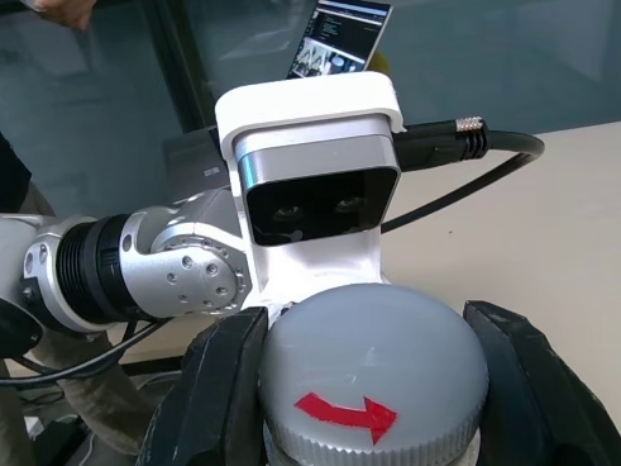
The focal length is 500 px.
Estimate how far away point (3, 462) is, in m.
0.705
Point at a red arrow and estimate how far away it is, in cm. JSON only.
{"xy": [377, 418], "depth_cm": 9.2}
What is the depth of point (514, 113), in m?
1.107
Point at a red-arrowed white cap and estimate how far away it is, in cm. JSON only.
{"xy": [375, 375], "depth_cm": 9.8}
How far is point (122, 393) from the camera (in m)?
1.081
